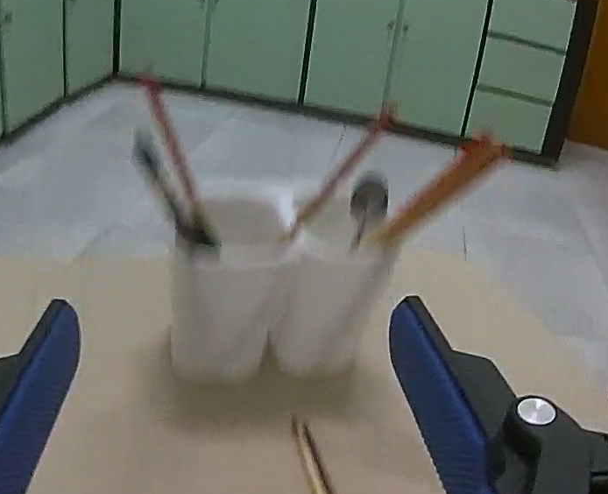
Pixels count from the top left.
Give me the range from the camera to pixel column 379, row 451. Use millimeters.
349

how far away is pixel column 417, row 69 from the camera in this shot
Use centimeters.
214.5

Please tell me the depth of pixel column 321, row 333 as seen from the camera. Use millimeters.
372

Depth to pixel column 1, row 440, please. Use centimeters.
7.3

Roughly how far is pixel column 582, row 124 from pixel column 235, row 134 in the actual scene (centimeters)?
189.9

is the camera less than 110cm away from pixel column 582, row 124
No

